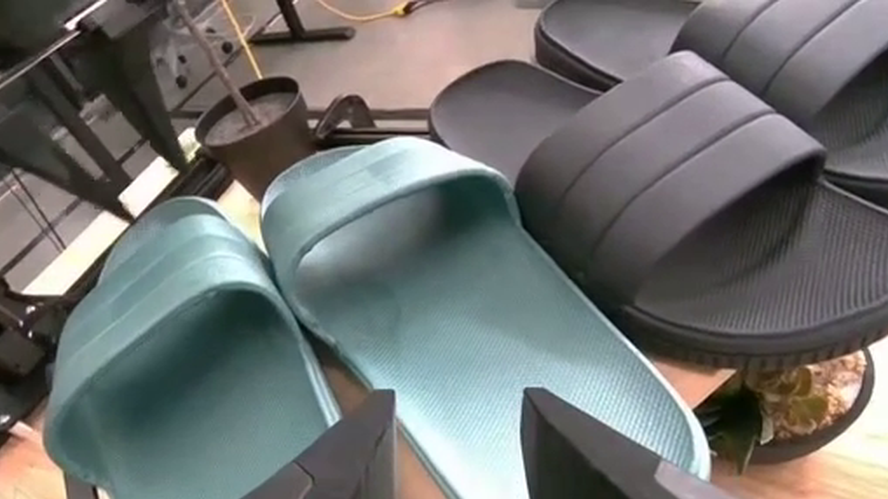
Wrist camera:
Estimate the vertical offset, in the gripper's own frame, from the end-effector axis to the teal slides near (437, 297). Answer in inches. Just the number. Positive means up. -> -0.8
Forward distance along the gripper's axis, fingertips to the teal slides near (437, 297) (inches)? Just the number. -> 5.0
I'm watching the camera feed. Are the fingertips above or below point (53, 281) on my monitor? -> below
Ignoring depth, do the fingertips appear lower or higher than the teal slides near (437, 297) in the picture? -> lower
